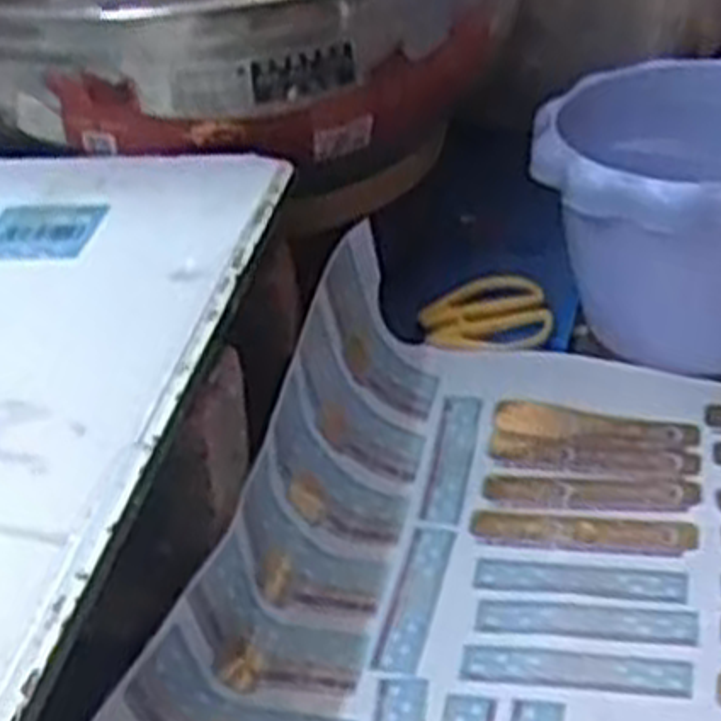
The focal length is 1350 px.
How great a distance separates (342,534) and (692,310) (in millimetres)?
206

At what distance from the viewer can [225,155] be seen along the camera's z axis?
1.862 ft

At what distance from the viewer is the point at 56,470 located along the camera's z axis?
40.8cm

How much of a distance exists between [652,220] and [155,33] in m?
0.222

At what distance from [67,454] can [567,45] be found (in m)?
0.597

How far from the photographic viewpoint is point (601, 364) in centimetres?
64.2

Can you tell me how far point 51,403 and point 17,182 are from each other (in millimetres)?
173

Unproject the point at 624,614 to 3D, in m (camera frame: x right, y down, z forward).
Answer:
(0.102, 0.098, 0.516)

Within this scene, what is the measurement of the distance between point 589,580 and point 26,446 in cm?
23.5

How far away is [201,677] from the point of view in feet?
1.595

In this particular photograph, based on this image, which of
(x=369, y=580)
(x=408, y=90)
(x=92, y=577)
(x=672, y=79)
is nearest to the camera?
(x=92, y=577)

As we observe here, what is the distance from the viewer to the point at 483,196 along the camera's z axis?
0.742m

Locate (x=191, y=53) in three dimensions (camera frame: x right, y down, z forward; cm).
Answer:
(-6.8, -12.4, 55.0)

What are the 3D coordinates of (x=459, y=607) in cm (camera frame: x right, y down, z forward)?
(3.9, 9.7, 52.9)

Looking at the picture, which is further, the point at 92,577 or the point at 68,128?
the point at 68,128

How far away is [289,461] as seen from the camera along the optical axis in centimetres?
55.4

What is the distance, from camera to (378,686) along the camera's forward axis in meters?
0.496

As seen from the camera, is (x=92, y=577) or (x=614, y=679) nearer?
(x=92, y=577)

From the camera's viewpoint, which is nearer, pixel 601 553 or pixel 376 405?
pixel 601 553

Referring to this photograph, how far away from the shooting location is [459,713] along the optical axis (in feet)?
1.577

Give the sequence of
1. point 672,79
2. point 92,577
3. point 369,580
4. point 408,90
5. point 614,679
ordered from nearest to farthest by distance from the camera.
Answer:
point 92,577
point 614,679
point 369,580
point 408,90
point 672,79

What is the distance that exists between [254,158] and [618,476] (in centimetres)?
20.9

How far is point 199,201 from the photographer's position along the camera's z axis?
1.781 feet
